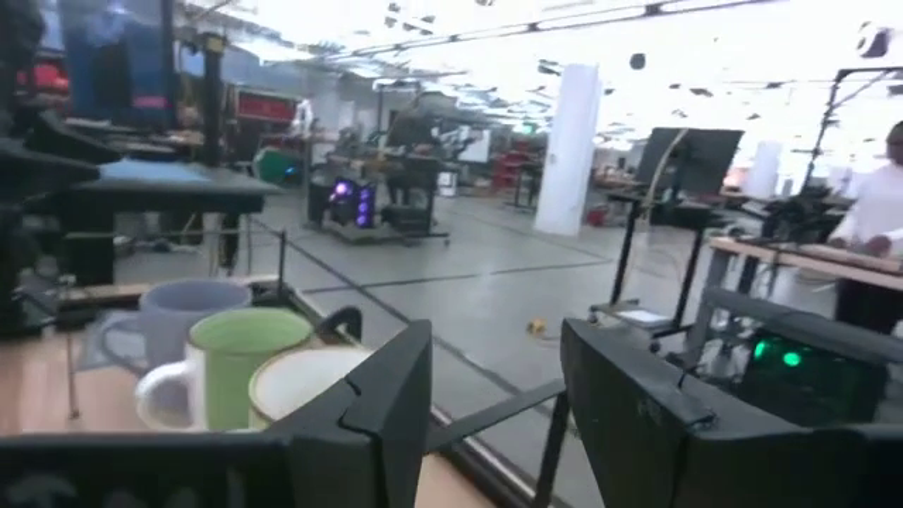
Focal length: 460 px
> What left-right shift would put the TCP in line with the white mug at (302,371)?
About 10.0 centimetres to the left.
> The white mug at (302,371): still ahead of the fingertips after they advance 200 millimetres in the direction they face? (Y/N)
N
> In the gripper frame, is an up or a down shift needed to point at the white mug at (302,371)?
Move the gripper down.
